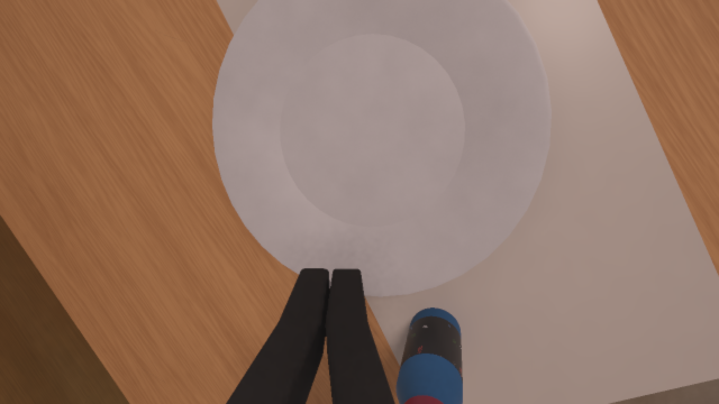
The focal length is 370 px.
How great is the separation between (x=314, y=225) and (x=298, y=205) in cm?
2.1

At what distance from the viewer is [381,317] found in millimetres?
316

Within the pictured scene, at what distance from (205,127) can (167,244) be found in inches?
4.87

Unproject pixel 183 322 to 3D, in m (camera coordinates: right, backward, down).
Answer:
(-0.179, -0.372, 0.123)

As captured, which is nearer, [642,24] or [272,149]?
[642,24]

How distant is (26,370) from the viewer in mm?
445

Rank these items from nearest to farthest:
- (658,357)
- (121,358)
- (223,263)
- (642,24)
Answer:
(642,24) < (658,357) < (223,263) < (121,358)

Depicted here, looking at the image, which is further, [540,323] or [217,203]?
[217,203]

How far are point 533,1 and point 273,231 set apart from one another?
257 mm

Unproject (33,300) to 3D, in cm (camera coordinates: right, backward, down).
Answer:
(-43.7, -49.0, 13.2)

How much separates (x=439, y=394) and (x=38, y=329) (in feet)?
1.765

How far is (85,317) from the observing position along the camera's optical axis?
40.5 cm

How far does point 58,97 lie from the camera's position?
0.360 metres

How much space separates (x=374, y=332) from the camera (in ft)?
1.052

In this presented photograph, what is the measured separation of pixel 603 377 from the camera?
0.916 ft

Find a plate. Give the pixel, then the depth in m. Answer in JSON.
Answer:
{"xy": [382, 134], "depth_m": 0.284}

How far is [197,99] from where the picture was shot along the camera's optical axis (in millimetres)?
323

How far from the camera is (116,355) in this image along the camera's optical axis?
15.90 inches

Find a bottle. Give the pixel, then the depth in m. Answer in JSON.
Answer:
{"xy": [431, 360], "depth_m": 0.232}
